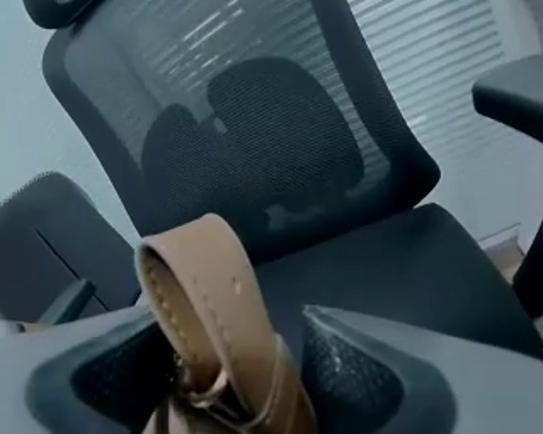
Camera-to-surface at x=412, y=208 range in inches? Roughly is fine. 15 inches
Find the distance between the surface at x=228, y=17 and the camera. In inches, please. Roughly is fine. 10 inches
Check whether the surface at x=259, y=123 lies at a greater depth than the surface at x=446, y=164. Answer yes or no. No
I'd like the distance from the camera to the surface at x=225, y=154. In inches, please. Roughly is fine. 14 inches
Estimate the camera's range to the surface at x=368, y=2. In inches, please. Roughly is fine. 13 inches
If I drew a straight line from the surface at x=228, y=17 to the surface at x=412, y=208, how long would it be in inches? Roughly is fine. 15 inches
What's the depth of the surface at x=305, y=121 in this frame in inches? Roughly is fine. 12 inches
